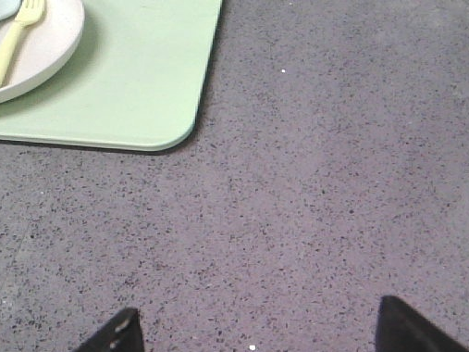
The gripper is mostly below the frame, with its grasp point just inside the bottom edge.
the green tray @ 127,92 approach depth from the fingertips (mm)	323
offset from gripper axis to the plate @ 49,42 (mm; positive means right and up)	[-207, 68]
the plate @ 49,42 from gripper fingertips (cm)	44
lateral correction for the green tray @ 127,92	left
